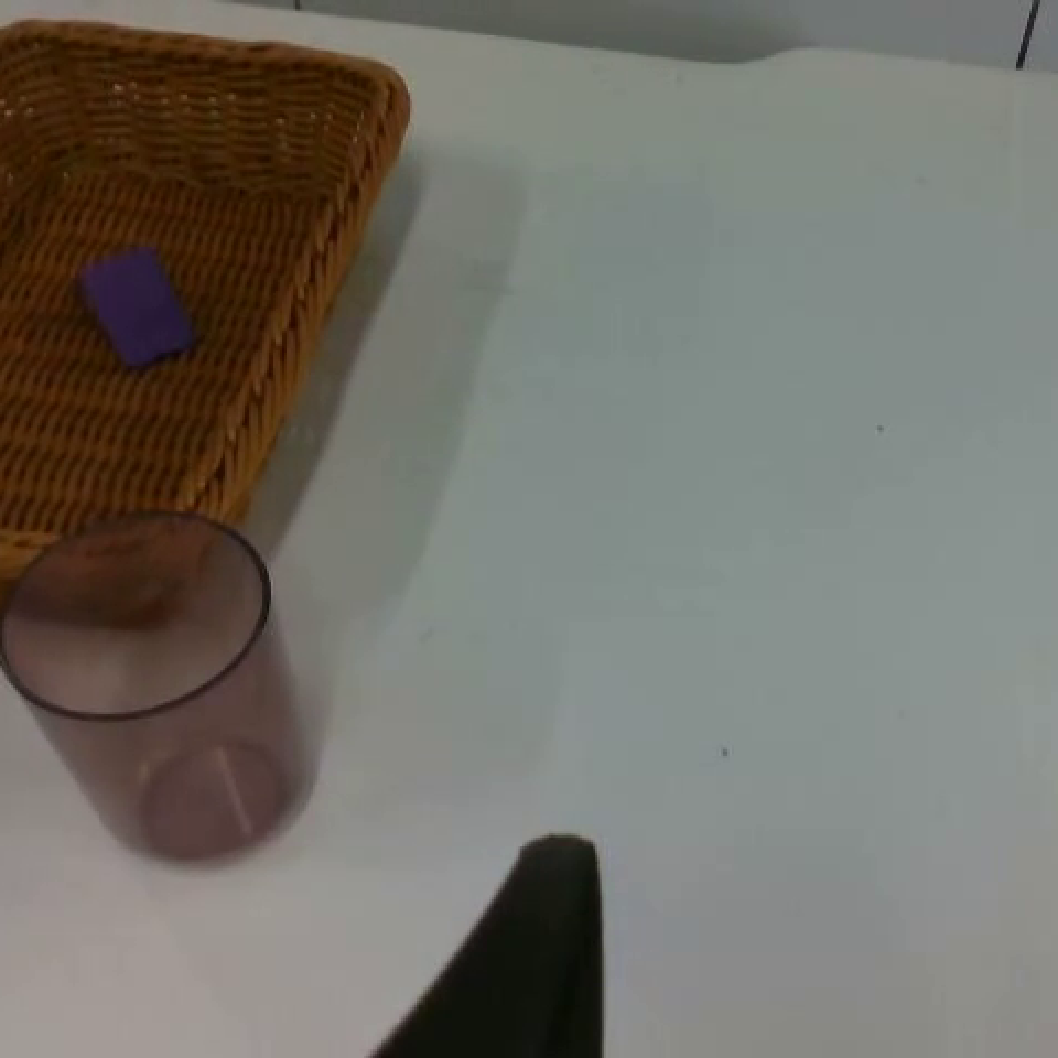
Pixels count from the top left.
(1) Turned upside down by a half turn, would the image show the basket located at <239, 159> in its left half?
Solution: no
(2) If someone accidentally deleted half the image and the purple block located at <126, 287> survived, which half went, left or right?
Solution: right
